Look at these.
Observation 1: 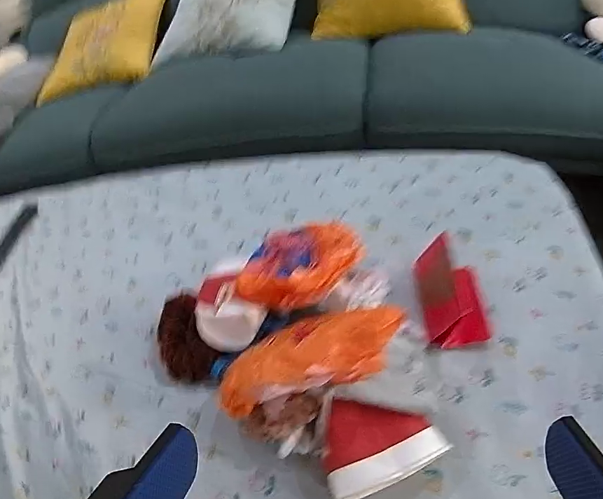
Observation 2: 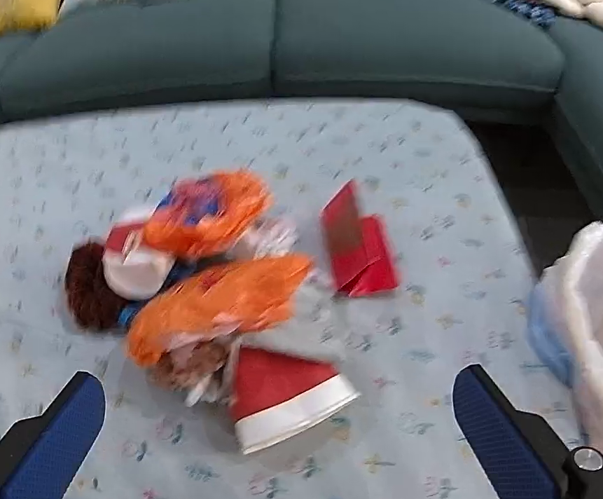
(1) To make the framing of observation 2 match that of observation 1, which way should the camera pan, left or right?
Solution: Left.
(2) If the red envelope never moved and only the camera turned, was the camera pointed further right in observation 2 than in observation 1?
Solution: Yes.
